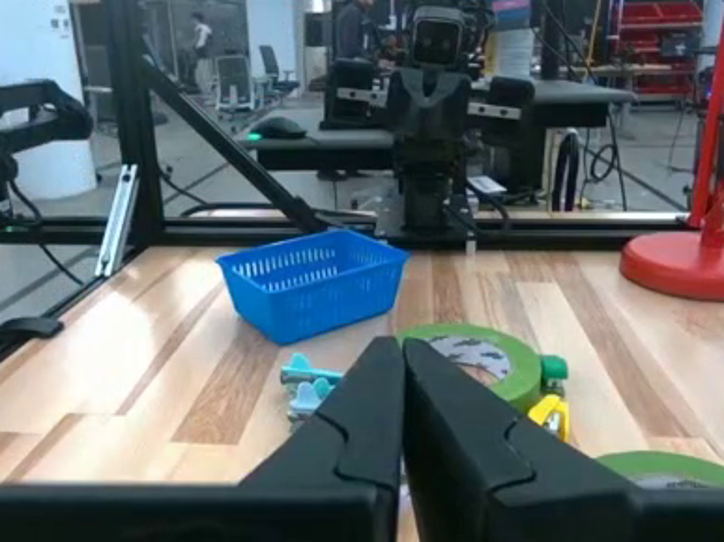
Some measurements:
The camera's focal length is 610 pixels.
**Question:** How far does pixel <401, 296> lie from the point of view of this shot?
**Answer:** 0.623 m

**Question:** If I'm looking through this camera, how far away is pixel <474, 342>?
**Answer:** 0.483 m

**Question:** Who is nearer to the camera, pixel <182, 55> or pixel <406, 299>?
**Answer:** pixel <406, 299>

